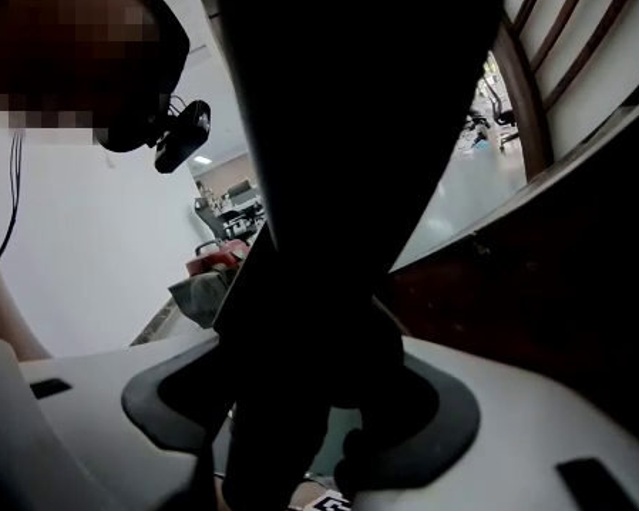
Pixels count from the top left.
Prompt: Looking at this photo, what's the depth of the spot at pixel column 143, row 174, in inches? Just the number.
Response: 66.0

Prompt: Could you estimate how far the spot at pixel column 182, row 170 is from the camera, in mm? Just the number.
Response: 2797

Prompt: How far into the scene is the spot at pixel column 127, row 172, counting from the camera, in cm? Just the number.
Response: 142.0

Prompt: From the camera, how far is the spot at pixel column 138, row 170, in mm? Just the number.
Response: 1613

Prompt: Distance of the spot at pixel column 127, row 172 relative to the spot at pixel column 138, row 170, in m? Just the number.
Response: 0.230

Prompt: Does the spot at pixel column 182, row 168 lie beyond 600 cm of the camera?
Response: No

